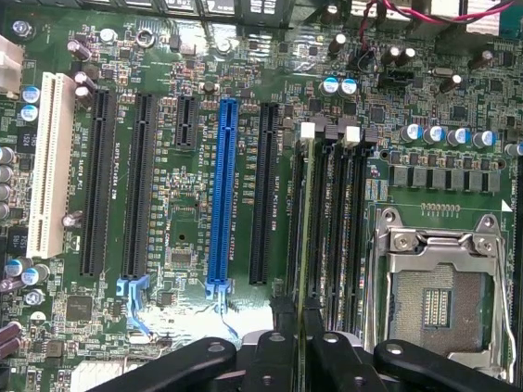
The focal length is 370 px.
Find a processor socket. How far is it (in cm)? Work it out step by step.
Position in the image: (441, 295)
Endpoints: (368, 287), (507, 296)
Size in the image = sqrt((507 - 368)^2 + (296 - 287)^2) = 139 px
Physical size ≈ 7.6 cm
Distance from the camera = focal length * physical size / size in the image = 370 * 7.6 / 139 = 20.2 cm
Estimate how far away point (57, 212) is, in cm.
17.2
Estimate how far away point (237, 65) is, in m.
0.191
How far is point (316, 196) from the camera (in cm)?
19.0
